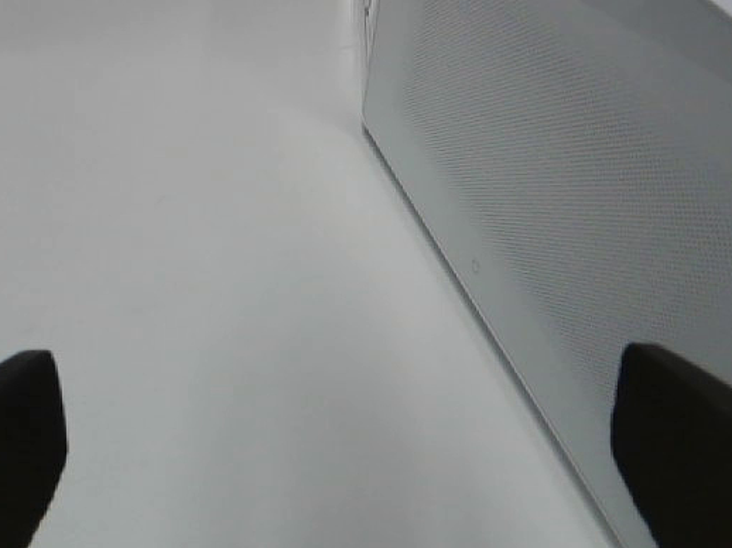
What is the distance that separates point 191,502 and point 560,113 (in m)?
0.261

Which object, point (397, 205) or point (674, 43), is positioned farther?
point (397, 205)

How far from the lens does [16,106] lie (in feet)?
1.709

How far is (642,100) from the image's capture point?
27.2cm

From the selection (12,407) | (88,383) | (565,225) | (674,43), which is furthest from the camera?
(88,383)

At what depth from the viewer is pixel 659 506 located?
4.45 inches

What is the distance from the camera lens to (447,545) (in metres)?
0.363

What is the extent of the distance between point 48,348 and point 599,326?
11.80 inches

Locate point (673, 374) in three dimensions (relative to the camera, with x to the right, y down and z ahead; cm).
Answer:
(4.6, 1.5, 10.8)

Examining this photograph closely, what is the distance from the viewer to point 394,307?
44.7 cm

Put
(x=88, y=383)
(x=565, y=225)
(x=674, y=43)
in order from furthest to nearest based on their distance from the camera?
(x=88, y=383)
(x=565, y=225)
(x=674, y=43)

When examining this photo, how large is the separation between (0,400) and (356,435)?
304 millimetres

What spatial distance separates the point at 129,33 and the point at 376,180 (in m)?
0.268

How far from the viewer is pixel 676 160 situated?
0.266 metres

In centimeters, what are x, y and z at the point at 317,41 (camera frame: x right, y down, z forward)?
(-4.4, -20.9, 61.3)

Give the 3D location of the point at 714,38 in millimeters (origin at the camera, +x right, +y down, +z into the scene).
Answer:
(117, -79, 234)

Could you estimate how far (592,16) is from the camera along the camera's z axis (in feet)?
0.928

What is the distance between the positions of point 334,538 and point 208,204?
0.237m

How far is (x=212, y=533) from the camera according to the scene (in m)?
0.353

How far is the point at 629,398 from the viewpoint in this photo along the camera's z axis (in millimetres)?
120

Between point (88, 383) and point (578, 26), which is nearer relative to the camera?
point (578, 26)

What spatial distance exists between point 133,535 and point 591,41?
30.9 centimetres

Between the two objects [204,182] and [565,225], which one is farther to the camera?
[204,182]
